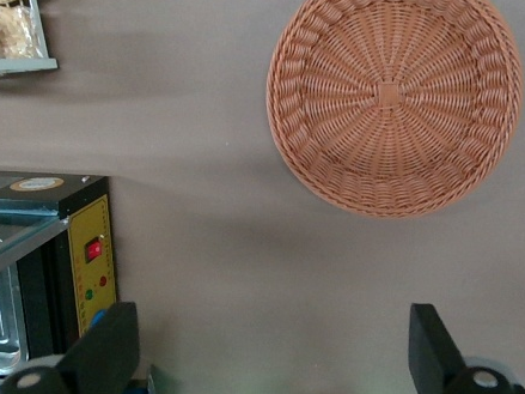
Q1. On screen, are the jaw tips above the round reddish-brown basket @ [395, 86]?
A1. no

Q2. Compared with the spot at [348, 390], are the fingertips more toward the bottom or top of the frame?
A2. top

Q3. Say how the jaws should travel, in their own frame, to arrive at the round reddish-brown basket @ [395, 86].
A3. 0.118 metres to the right, 0.075 metres up, 0.428 metres forward

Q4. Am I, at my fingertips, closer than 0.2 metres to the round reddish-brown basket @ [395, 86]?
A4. no

